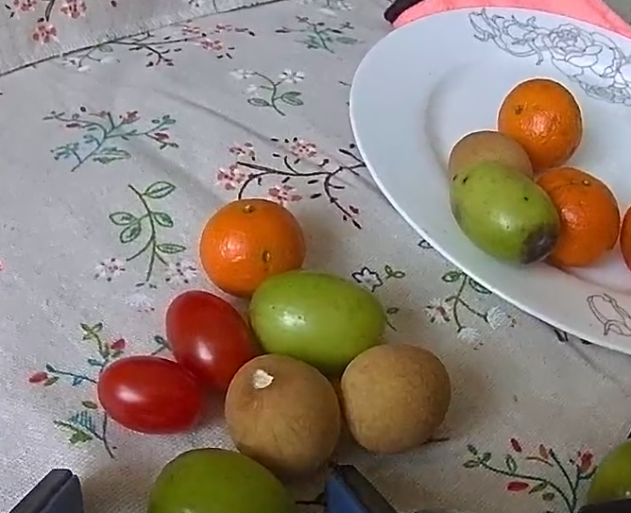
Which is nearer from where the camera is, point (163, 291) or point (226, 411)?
point (226, 411)

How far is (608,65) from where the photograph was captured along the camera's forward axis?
0.316m

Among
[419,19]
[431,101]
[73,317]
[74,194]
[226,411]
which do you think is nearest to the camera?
[226,411]

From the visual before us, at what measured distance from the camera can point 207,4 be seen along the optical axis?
13.74 inches

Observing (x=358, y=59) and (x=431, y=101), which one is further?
(x=358, y=59)

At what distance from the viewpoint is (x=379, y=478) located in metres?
0.173

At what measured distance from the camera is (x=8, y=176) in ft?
0.775

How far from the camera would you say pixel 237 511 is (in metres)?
0.138

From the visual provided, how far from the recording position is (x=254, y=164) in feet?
0.823

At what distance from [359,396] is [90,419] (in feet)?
0.231

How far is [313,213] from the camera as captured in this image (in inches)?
9.31

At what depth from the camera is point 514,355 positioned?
20.5 cm

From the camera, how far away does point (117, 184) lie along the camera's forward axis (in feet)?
0.772

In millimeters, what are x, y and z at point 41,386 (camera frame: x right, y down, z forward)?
(-74, 35, 179)

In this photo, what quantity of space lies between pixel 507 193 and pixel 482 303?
36 millimetres

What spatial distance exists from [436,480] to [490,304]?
0.064 metres

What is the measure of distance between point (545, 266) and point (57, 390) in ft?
0.504

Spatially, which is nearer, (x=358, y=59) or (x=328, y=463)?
(x=328, y=463)

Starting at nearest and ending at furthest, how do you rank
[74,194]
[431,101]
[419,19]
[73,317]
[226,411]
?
[226,411] → [73,317] → [74,194] → [431,101] → [419,19]

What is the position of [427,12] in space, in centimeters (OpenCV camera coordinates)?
(5.8, -12.0, 33.3)

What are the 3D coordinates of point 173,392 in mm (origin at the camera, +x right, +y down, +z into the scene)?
(-34, 33, 168)

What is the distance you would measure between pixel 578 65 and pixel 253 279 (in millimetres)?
215

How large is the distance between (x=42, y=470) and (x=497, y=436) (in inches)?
4.76
